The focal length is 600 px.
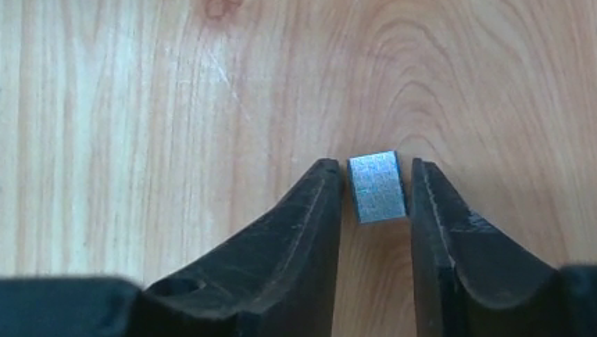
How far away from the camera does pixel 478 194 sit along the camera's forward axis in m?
0.149

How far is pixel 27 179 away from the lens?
0.538 feet

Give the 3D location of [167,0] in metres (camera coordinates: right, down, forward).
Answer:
(-0.034, -0.044, 0.158)

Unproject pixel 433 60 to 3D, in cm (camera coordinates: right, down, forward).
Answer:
(3.5, -2.8, 14.9)

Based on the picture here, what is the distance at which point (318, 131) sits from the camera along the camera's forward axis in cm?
15.4

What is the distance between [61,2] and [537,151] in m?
0.130

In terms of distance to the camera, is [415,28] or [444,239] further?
[415,28]

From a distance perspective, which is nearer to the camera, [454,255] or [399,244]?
[454,255]

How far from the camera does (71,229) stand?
16.3 cm

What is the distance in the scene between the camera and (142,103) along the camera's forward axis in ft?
0.523

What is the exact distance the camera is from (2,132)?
0.164 m

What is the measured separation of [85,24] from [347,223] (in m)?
0.086

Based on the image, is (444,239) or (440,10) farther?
(440,10)

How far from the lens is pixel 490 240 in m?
0.092

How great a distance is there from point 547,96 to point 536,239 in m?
0.037

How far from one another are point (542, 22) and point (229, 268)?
0.350 feet

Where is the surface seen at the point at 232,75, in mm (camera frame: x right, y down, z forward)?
(-17, -24, 156)

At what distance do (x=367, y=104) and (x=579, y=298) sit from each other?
122 mm

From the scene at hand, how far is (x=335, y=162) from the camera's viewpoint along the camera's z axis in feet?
0.476

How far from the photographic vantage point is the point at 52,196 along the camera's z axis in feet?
0.536

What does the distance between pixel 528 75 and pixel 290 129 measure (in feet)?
0.206
